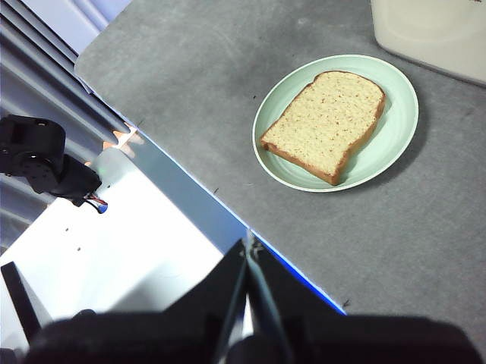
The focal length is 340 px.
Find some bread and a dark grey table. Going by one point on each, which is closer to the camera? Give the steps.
Bread: pixel (326, 120), depth ≈ 42.1 cm
Dark grey table: pixel (227, 76), depth ≈ 56.0 cm
Compare the depths: 42.1 < 56.0
Closer to the camera: bread
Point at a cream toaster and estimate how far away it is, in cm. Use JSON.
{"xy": [430, 34], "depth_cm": 36.9}
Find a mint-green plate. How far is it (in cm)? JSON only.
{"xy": [397, 133], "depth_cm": 39.9}
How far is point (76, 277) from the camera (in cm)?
48.7
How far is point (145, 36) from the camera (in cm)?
70.0
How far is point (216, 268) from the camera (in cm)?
10.3
